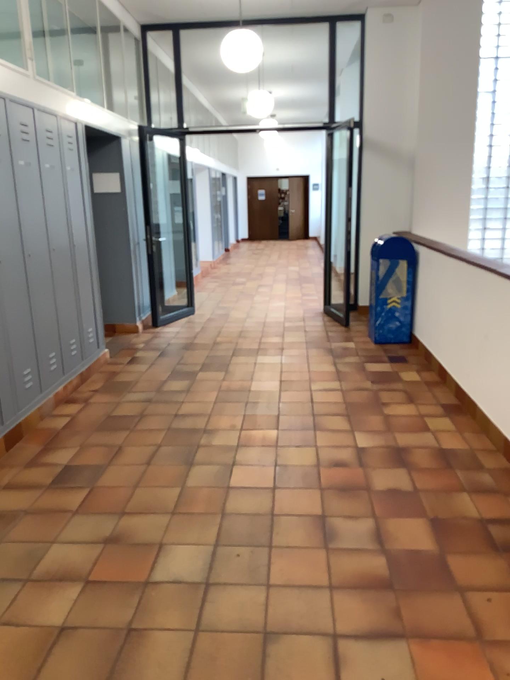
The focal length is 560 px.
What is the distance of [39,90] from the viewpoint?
13.2ft

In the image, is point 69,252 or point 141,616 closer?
point 141,616

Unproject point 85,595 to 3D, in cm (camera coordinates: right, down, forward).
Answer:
(-66, 103, 219)

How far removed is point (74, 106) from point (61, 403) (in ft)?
7.90

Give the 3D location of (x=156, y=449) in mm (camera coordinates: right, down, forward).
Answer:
(-605, 724, 3471)

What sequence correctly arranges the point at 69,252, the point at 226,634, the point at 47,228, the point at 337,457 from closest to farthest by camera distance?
the point at 226,634 → the point at 337,457 → the point at 47,228 → the point at 69,252

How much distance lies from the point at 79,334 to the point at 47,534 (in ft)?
7.97

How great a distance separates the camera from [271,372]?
4.91 meters

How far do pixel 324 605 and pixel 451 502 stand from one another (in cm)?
101

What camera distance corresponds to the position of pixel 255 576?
89.6 inches

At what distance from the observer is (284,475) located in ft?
10.2

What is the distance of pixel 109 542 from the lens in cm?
253

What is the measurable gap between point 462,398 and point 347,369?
1.07 metres

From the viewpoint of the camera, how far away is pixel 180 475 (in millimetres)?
3131

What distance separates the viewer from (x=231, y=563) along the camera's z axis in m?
2.36

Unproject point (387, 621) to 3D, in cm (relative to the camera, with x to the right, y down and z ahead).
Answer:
(49, 105, 204)

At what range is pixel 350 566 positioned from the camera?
2.33 meters

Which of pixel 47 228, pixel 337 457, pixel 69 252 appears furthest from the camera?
pixel 69 252

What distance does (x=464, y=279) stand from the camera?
402 cm

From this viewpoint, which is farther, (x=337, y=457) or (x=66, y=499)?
(x=337, y=457)

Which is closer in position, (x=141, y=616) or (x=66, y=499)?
(x=141, y=616)

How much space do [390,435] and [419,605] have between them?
1.55 meters

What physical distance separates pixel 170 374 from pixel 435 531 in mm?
2851
